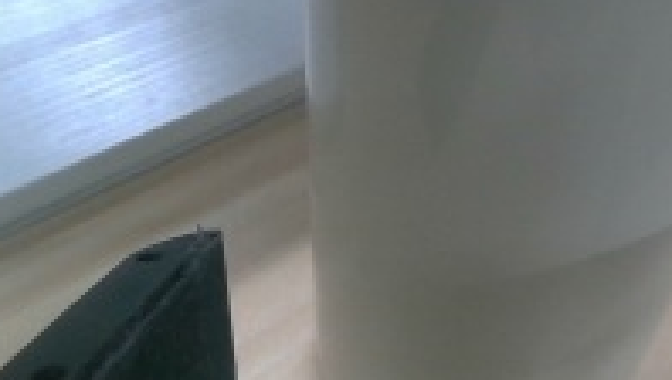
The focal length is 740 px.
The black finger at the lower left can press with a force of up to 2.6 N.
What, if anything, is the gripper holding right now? Nothing that can be seen
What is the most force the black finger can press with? 2.6 N
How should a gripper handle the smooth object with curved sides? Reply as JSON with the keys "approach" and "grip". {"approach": "from the side, with the jaws open wide around it", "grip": "gentle but firm, since the smooth surface could slip"}
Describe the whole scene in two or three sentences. This is a blurry close-up in which a smooth, pale grey object with a rounded side fills most of the right half. A dark, pointed gripper finger comes in from the lower left. Behind them are a light tan surface with a wood-like look and a shiny silvery panel in the upper left.
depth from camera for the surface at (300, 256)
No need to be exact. It's about 21 cm away.
